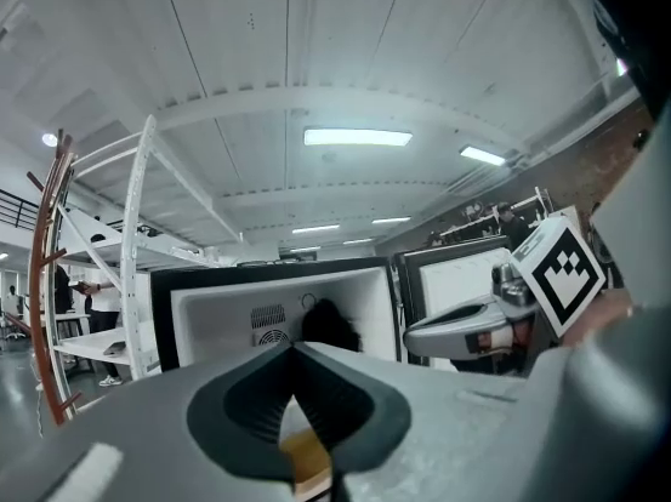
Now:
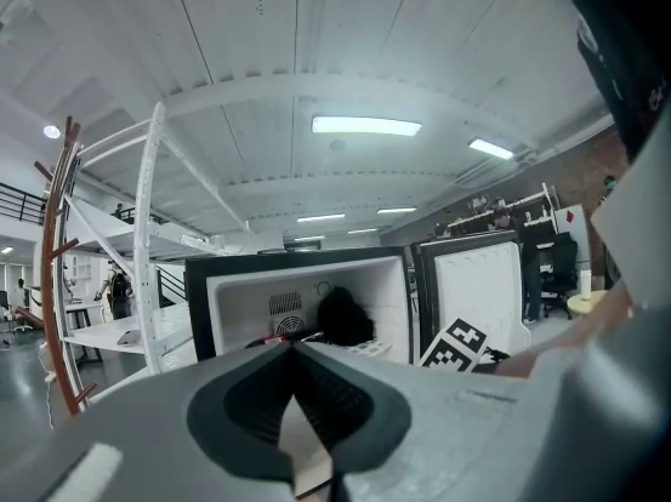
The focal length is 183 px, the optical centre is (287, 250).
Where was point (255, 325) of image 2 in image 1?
[235, 339]
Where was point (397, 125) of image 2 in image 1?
[388, 135]
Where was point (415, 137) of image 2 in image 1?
[406, 147]
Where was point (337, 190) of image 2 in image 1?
[331, 201]
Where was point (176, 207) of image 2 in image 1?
[170, 219]
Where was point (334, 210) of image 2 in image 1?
[329, 221]
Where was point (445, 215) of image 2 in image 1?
[439, 223]
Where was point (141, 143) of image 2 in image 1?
[132, 155]
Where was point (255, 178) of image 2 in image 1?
[249, 190]
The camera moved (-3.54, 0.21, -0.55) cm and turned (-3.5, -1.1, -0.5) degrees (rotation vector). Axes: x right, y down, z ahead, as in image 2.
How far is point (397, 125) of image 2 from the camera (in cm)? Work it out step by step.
In image 1: (388, 135)
Lens distortion: too large to triangulate
Depth ≈ 145.3 cm
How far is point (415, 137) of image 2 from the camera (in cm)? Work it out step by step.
In image 1: (406, 147)
Lens distortion: too large to triangulate
Depth ≈ 208.9 cm
